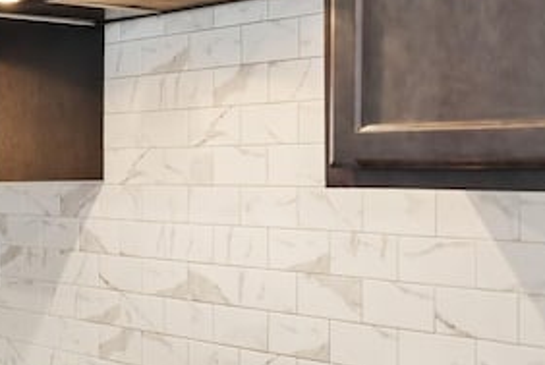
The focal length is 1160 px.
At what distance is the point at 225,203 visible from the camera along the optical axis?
7.59 feet

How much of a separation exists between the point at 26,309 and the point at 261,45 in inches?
40.0

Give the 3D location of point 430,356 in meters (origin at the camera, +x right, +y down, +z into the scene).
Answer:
(0.26, 0.29, 1.95)

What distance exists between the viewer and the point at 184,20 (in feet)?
7.86

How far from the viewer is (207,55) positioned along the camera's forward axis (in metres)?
2.34

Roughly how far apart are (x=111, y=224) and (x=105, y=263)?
9 cm

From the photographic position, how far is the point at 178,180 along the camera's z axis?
2.42 m

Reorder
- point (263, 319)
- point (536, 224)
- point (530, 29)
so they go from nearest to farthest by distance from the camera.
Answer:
point (530, 29) < point (536, 224) < point (263, 319)

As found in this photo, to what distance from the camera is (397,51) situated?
1528mm

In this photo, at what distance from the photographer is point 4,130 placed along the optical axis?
2.42 m

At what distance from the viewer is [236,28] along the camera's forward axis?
227 centimetres

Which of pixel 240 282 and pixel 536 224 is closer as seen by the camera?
pixel 536 224

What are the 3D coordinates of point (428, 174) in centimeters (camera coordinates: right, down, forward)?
(20, -1, 152)

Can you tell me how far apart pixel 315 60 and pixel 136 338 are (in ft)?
2.58

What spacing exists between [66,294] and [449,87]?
57.9 inches

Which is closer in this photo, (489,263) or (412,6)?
(412,6)

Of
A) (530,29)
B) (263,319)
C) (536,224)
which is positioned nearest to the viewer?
(530,29)

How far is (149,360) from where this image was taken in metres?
2.48

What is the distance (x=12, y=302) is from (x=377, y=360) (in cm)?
118

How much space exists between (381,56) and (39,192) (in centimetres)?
143

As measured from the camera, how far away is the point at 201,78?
236cm

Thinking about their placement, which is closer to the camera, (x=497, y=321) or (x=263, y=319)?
(x=497, y=321)

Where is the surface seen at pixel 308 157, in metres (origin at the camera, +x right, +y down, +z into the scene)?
(0.06, -0.05, 2.14)
